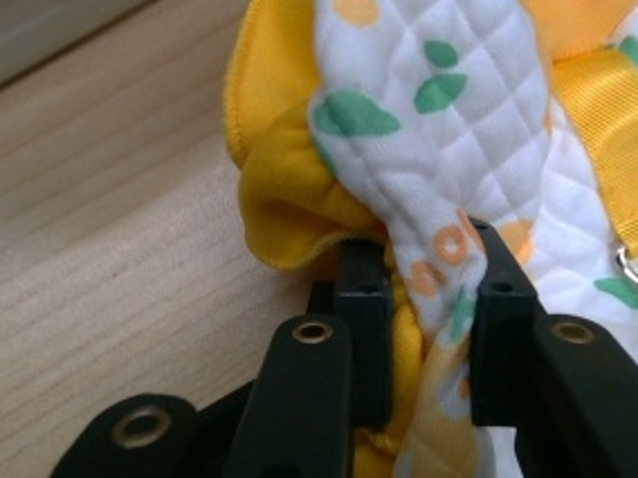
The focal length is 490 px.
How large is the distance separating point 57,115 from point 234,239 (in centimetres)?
5.8

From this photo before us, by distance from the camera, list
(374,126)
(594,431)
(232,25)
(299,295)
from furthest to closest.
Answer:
(232,25) → (299,295) → (374,126) → (594,431)

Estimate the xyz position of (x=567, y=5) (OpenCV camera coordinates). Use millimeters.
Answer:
(72, -68, 132)

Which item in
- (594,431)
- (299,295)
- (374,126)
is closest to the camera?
(594,431)

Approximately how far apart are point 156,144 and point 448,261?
8.8 centimetres

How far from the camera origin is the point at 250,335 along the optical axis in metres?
0.119

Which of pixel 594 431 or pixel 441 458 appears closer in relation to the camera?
pixel 594 431

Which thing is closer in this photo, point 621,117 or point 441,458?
point 441,458

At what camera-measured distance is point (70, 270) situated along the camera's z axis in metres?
0.123

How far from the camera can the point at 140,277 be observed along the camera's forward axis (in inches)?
4.82

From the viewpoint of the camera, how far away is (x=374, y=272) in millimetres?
82

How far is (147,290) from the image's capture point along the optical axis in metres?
0.122

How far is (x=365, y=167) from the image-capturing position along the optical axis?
7.5 centimetres

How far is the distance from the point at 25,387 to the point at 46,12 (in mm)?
88

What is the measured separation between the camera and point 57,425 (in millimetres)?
113

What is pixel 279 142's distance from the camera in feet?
0.265

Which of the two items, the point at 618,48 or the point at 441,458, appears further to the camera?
the point at 618,48

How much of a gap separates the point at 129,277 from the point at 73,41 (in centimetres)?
6.6

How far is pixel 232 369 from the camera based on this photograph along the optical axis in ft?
0.383

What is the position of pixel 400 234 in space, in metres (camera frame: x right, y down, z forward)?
(0.014, -0.001, 0.079)

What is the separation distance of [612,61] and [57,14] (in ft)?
0.478

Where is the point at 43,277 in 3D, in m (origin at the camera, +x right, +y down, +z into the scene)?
(-0.065, 0.009, 0.122)

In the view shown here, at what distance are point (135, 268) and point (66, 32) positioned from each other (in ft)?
0.211
